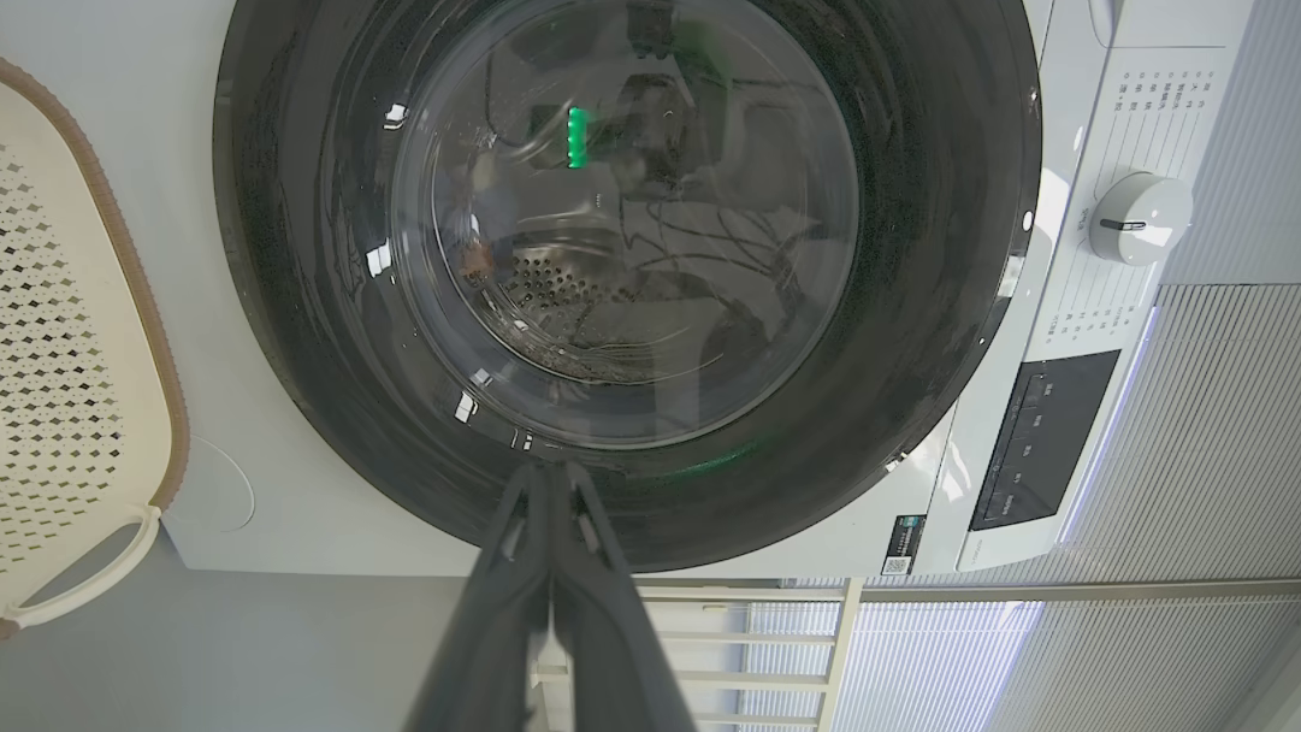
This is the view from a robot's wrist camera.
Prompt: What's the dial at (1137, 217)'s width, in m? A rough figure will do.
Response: 0.05 m

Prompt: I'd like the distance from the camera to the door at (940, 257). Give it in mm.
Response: 307 mm

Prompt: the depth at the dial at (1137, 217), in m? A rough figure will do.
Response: 0.31 m

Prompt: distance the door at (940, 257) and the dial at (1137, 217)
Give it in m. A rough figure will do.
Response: 0.12 m

